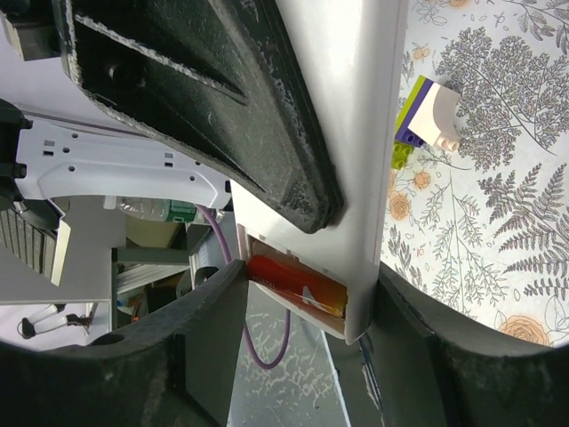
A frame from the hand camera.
So how far away from us is the spot at x=478, y=213 in this picture?
0.330 m.
The spot at x=295, y=329 vs the spot at x=321, y=151, which is nearer the lens?
The spot at x=321, y=151.
Judging by depth only, is the spot at x=540, y=147 nearer to the viewer than the spot at x=59, y=333? True or false?
True.
Length of the straight line joining the spot at x=540, y=147 and the spot at x=175, y=90?
0.295 m.
How far would I have to move to get from the spot at x=321, y=151 to the spot at x=295, y=329 in a straight line?
0.498 m.
